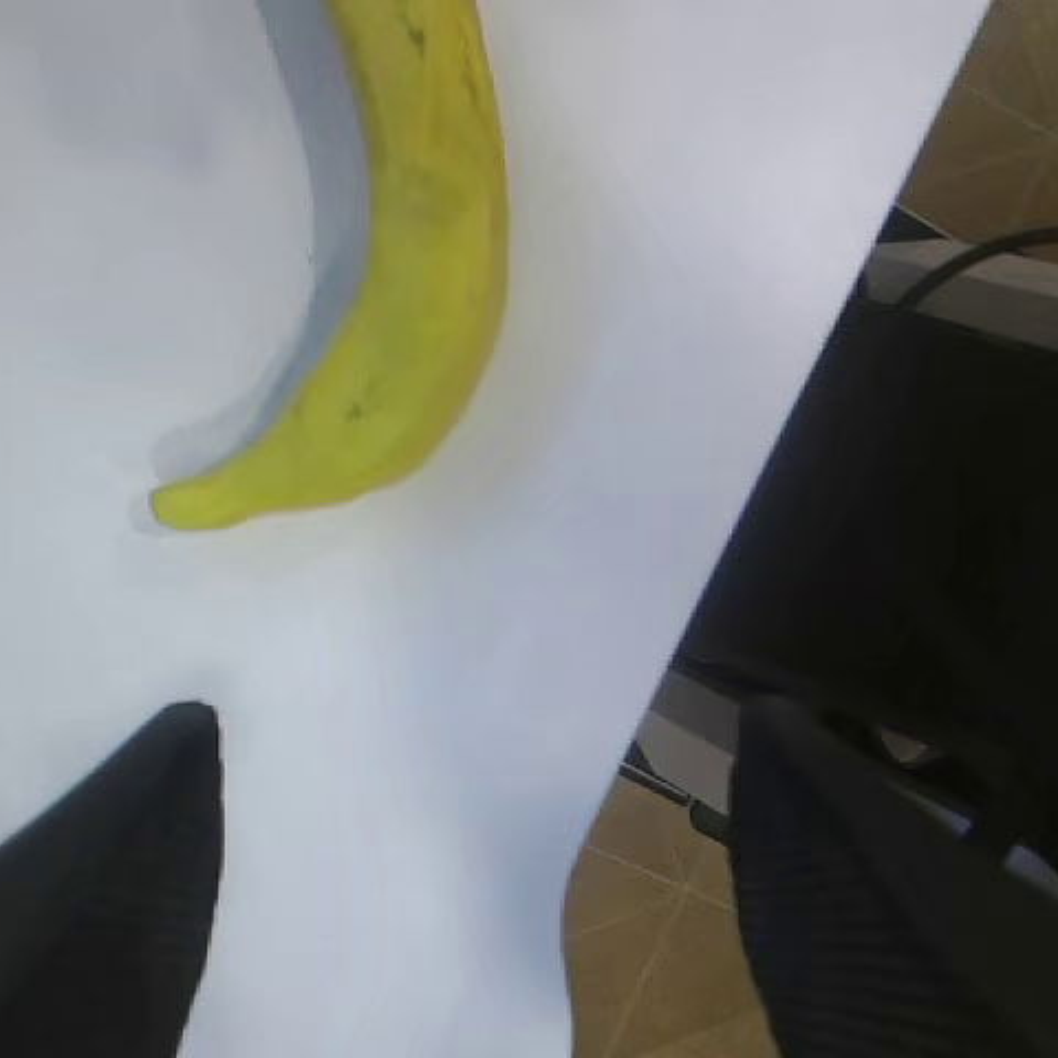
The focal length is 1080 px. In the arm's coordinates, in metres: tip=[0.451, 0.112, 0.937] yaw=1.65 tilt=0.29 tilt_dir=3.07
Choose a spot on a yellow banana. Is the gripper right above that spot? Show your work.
Yellow banana: pixel (406, 287)
Spot straight below the gripper: (442, 558)
Offset right in the picture: about -0.010 m
Offset up in the picture: about 0.067 m
Picture right, in the arm's axes = (cos(yaw), sin(yaw)) = (cos(1.65), sin(1.65)) = (-0.079, 0.997)
Picture up, in the arm's axes = (-sin(yaw), cos(yaw)) = (-0.997, -0.079)
Move = offset right * picture right + offset up * picture up = -0.010 * (-0.079, 0.997) + 0.067 * (-0.997, -0.079) = (-0.066, -0.015) m
Target = tip + move = (0.451, 0.112) + (-0.066, -0.015) = (0.385, 0.097) m
Length of the move = sqrt((-0.066)^2 + (-0.015)^2) = 0.068 m
Lined up (within 0.02 m)? 0.068 >= 0.02, so no
